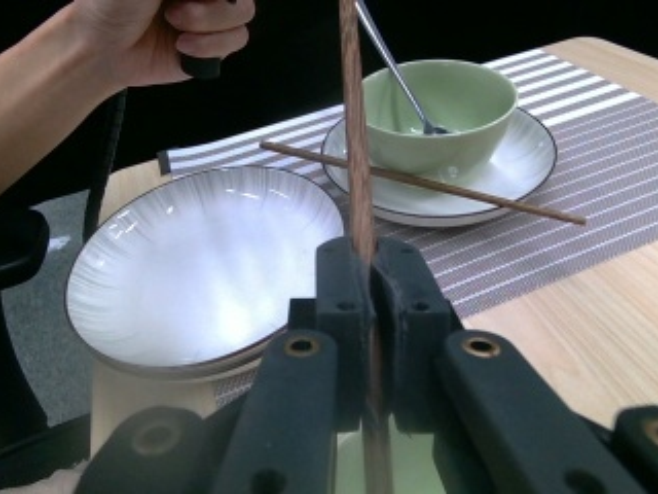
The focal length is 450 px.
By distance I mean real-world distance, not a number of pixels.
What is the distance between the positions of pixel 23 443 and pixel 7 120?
299 millimetres

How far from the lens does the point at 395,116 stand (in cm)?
38.8

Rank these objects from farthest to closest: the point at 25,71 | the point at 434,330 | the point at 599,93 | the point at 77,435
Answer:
the point at 599,93 > the point at 77,435 > the point at 25,71 > the point at 434,330

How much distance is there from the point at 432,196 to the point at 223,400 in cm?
20.8

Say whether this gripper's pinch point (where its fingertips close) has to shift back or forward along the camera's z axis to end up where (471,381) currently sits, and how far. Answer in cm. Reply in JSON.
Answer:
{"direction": "back", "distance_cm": 5.1}

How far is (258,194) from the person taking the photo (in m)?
0.35

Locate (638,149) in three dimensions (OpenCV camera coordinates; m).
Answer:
(0.260, -0.082, 0.375)

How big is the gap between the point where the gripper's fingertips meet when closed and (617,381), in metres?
0.20

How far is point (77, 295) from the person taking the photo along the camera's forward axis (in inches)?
10.88

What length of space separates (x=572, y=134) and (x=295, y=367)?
42.1 cm

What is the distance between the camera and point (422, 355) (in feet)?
0.25

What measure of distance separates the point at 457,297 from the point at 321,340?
229 mm

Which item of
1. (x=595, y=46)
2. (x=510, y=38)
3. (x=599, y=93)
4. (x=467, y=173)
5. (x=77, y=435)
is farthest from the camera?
(x=510, y=38)

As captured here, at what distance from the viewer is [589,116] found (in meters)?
0.42

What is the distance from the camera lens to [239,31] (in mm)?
262

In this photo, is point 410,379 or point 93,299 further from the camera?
point 93,299

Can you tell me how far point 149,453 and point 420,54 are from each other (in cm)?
165.3

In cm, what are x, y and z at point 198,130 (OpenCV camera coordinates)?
(-38.0, -33.9, 129.4)

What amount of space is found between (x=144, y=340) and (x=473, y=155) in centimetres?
24.5

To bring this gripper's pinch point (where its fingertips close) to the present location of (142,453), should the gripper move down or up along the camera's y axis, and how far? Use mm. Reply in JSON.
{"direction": "down", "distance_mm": 19}

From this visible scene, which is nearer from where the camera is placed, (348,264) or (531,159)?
(348,264)

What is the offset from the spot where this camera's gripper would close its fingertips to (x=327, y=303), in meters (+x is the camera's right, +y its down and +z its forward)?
(-0.008, 0.004, -0.031)

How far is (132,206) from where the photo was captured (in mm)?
331

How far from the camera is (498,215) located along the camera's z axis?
0.995 ft

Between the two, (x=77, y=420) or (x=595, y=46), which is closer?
(x=77, y=420)

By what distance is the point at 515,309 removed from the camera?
0.28m

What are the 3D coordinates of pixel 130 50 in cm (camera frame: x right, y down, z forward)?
(-11.9, -11.8, 26.5)
